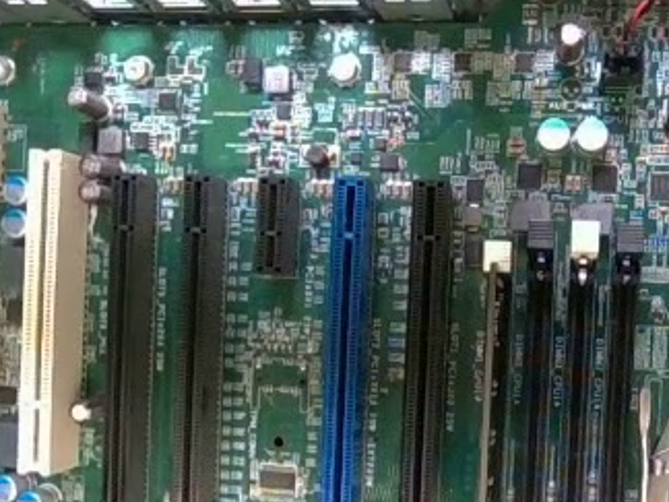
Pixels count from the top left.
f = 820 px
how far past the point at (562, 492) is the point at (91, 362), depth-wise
4.0 cm
